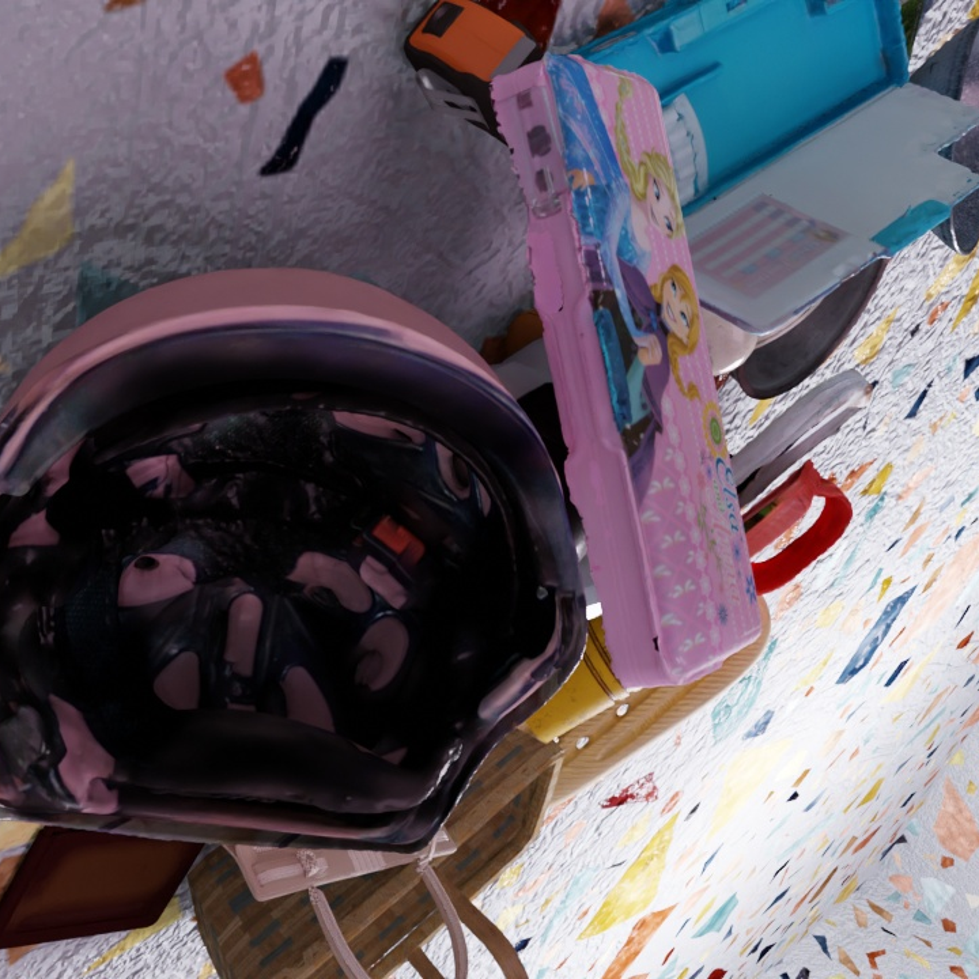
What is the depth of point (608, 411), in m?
0.476
